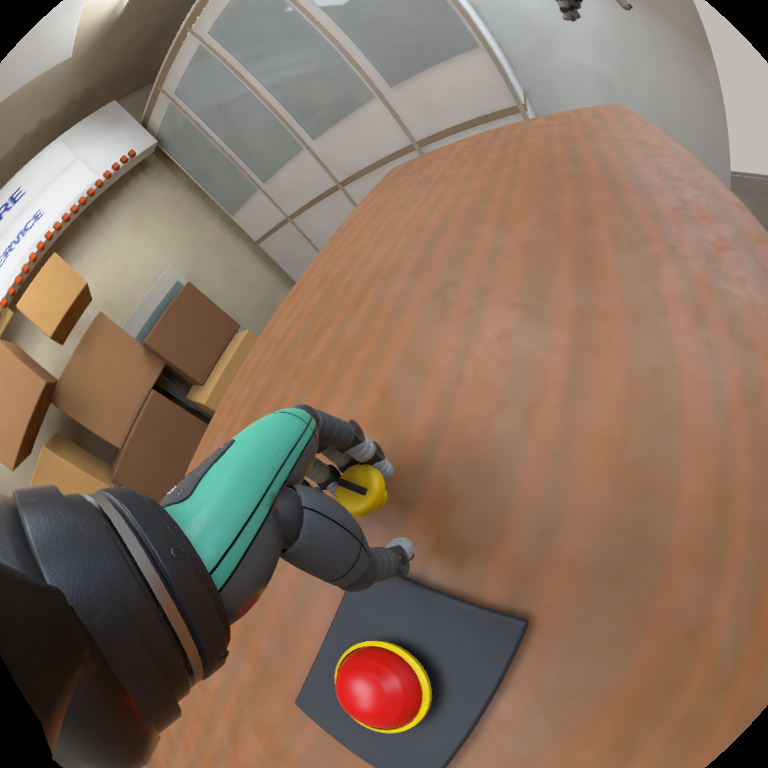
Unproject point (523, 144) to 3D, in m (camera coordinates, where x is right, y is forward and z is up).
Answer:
(0.305, 0.463, 0.523)

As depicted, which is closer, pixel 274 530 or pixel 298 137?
pixel 274 530

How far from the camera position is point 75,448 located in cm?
109.7

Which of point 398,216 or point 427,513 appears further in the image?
point 398,216

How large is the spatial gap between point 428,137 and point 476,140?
68.4cm

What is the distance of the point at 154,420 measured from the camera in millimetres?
1344

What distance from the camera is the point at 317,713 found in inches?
4.74

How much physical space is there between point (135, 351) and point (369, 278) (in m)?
1.662

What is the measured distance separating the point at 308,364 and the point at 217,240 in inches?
98.39

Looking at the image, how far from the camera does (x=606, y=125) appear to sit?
0.343 m

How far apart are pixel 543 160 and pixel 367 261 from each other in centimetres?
37.7

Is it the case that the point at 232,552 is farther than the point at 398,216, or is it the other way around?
the point at 398,216

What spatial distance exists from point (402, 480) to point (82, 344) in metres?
1.892

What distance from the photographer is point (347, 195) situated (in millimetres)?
1589

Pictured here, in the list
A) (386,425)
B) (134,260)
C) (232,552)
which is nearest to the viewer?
(232,552)

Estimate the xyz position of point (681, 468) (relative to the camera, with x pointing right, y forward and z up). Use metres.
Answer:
(0.171, 0.108, -0.049)

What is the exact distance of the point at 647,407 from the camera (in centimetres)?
13.9

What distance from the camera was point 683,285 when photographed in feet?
0.494

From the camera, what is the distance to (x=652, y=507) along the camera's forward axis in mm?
110

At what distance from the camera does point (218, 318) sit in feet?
5.254

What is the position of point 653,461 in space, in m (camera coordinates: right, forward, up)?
(0.157, 0.122, -0.045)

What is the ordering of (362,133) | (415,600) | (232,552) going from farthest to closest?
1. (362,133)
2. (415,600)
3. (232,552)

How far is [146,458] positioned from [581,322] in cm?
190.8
